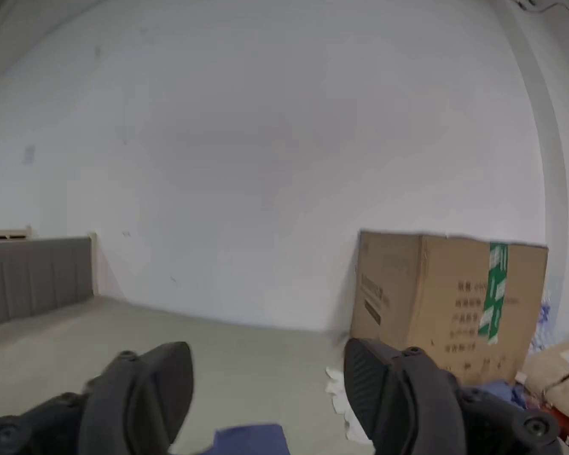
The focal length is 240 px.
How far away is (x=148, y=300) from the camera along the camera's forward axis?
3.893ft

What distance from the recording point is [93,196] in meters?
1.215

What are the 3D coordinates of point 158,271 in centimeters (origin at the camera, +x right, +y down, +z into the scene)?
(-67.8, 23.5, 118.2)

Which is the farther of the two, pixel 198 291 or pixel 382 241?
pixel 198 291

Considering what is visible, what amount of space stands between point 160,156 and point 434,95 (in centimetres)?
157.5

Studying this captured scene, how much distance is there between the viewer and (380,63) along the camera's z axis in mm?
1104

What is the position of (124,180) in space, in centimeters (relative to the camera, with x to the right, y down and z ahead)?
(-92.7, -28.3, 119.9)

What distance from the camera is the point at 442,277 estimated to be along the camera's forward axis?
49.5 cm

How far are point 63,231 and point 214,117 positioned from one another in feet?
4.378

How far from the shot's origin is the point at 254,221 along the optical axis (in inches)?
45.27

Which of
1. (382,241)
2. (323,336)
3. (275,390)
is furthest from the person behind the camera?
(323,336)

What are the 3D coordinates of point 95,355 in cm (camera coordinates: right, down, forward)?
(-65.4, 44.1, 59.1)

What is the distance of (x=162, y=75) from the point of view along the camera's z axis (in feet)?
3.890

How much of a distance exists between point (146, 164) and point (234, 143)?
0.525 meters

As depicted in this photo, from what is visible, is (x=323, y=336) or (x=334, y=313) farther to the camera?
(x=334, y=313)

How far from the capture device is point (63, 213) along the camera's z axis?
123.2 cm

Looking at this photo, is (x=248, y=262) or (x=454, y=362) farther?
(x=248, y=262)

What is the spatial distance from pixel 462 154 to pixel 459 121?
200mm

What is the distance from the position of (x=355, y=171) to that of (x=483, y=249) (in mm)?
731

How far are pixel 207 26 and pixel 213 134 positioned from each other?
831mm

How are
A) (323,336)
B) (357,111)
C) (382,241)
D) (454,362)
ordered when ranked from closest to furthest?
(454,362)
(382,241)
(323,336)
(357,111)

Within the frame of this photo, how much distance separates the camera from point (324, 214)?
3.707 feet

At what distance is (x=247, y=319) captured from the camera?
1.149m
